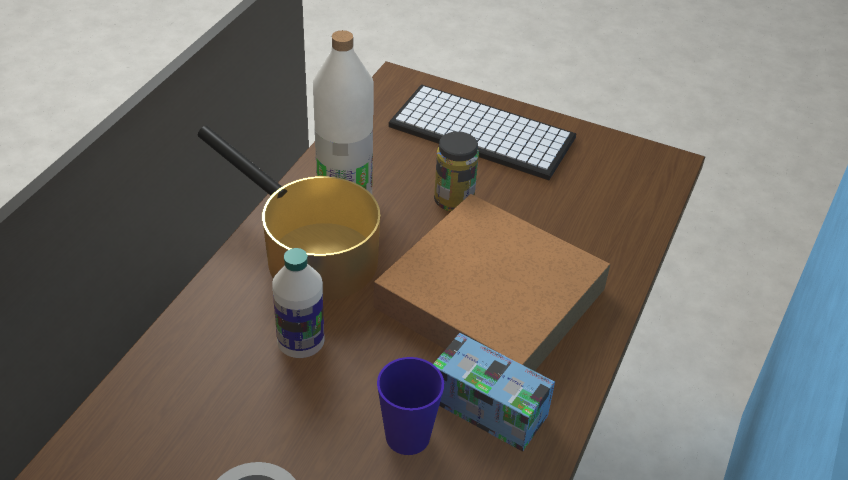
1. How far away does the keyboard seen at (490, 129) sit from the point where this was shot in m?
around 1.78 metres
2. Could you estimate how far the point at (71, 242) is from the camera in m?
around 1.52 metres
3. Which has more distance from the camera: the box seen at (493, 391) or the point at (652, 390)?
the point at (652, 390)
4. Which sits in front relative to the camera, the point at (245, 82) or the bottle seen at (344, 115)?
the bottle seen at (344, 115)
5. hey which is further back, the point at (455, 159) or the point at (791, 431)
the point at (455, 159)
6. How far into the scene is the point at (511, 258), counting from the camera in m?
around 1.49 metres
